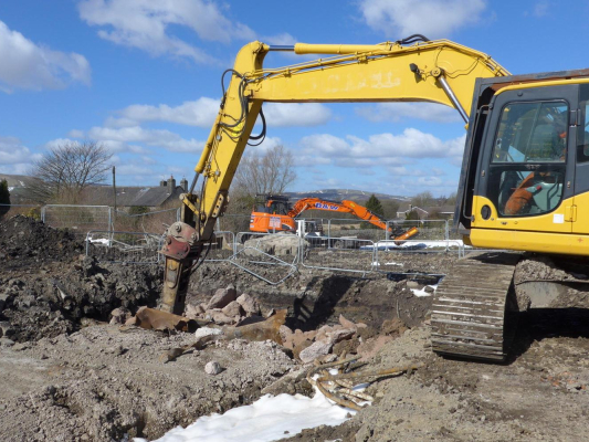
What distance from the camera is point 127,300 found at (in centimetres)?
1081

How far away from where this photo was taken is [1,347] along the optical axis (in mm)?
7582

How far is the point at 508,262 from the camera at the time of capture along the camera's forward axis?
19.1 ft

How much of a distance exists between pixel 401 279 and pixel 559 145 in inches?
287

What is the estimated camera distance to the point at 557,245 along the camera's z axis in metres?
5.11

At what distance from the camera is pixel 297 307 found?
1151 centimetres

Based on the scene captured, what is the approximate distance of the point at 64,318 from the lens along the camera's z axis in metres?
9.08

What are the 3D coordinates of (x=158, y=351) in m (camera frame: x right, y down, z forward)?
(-1.77, 1.71, 7.44)

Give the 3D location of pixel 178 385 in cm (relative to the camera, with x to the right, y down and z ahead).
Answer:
(-129, 182, 635)

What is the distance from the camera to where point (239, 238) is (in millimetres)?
17656

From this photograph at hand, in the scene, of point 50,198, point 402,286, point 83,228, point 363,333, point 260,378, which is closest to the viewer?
point 260,378

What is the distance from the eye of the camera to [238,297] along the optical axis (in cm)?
1111

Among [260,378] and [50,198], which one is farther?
[50,198]

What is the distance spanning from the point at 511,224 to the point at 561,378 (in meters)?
1.42

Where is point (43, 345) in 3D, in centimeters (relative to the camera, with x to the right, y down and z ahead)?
(-339, 168, 769)

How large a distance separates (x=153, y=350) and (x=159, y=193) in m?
45.3

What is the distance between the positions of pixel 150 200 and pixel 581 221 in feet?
157

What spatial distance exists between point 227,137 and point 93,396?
419 cm

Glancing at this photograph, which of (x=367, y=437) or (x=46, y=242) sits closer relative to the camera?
(x=367, y=437)

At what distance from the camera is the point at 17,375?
21.6 ft

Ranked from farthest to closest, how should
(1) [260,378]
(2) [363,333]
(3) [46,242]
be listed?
(3) [46,242]
(2) [363,333]
(1) [260,378]

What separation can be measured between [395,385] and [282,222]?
54.5ft

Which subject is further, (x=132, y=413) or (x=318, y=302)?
(x=318, y=302)
